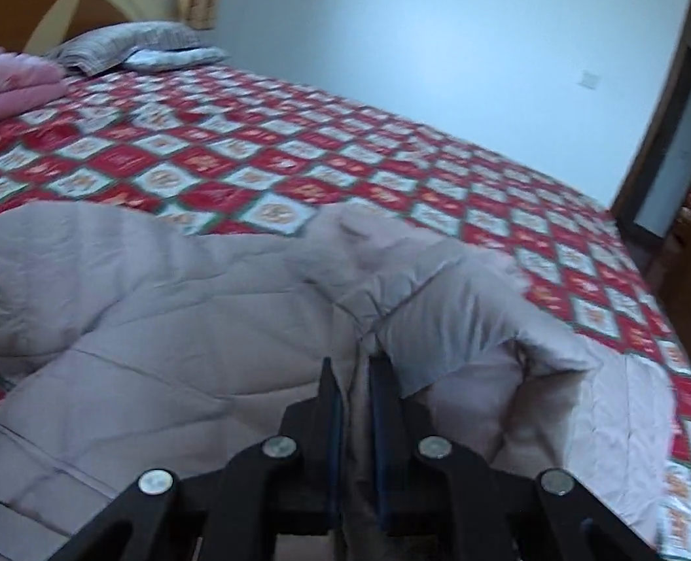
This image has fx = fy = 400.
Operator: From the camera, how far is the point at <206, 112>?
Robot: The depth is 83 cm.
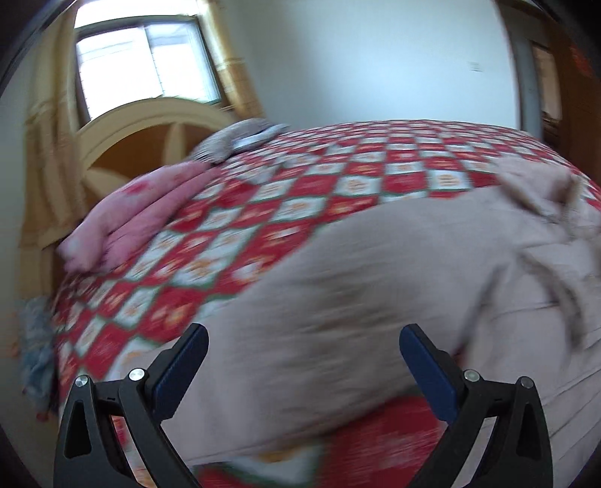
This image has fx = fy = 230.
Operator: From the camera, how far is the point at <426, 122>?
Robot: The depth is 90 cm.
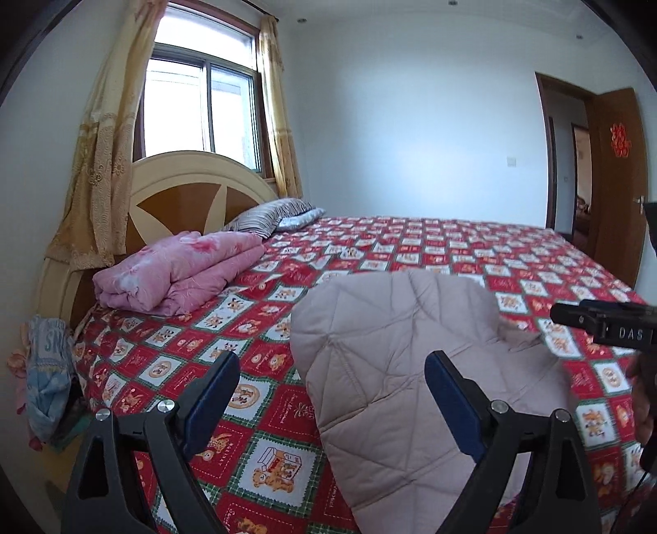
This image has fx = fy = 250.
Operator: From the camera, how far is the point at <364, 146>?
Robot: The depth is 219 cm.
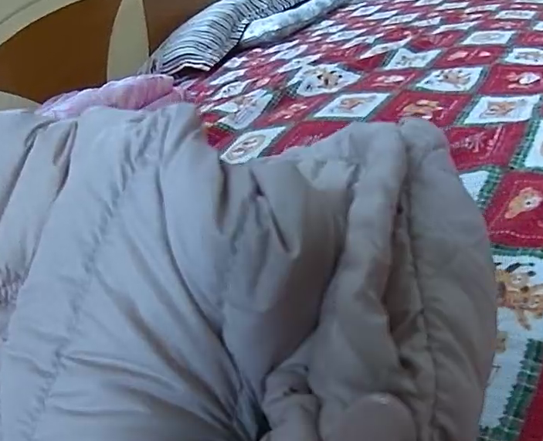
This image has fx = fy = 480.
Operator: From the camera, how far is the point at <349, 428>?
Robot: The depth is 7 cm.
